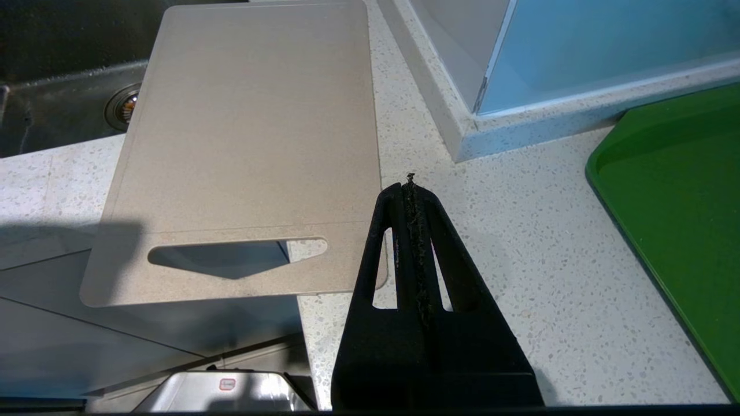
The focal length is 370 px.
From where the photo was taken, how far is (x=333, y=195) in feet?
1.064

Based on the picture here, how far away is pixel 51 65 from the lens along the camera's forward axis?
26.51 inches

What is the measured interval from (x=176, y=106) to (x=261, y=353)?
2.681 ft

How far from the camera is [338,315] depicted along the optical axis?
0.286 m

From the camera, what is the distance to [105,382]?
889 millimetres

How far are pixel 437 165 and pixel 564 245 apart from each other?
0.413 ft

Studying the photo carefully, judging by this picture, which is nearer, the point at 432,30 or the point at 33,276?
the point at 432,30

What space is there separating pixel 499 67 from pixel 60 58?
787 millimetres

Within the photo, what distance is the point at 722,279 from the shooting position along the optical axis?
290 millimetres

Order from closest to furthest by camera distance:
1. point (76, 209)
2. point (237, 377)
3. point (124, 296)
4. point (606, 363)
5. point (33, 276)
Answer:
point (606, 363) → point (124, 296) → point (76, 209) → point (33, 276) → point (237, 377)

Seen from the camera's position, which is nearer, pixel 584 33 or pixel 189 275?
pixel 584 33

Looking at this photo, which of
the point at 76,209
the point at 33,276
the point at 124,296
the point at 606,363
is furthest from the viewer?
the point at 33,276

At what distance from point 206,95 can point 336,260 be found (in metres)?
0.224

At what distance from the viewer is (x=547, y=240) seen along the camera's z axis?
30.9 centimetres

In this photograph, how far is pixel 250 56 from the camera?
0.400 metres

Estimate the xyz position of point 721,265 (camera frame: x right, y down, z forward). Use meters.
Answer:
(0.280, 0.045, 0.296)

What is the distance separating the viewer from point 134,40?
2.209 ft

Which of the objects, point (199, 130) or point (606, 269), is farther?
point (199, 130)

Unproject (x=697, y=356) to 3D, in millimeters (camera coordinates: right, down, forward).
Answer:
(237, 107, 268)

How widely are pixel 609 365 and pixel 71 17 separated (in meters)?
0.877

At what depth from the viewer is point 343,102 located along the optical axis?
367mm

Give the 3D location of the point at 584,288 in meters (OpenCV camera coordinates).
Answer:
(0.167, 0.062, 0.291)

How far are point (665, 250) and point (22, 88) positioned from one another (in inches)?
39.37
